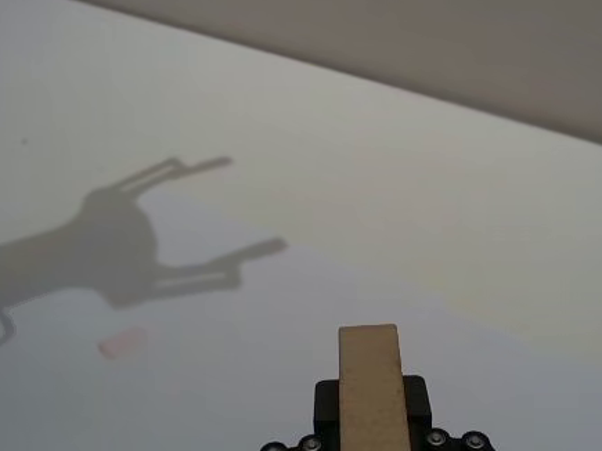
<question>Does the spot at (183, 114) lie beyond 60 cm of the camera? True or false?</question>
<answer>false</answer>
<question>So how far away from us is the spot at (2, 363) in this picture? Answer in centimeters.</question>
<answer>23.8 cm</answer>
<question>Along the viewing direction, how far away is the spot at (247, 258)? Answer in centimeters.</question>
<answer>27.8 cm</answer>
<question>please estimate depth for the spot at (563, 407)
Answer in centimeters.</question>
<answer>19.7 cm</answer>
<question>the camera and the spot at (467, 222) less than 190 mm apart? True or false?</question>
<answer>false</answer>
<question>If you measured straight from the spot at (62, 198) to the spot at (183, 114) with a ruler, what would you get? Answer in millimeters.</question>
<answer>110 mm</answer>
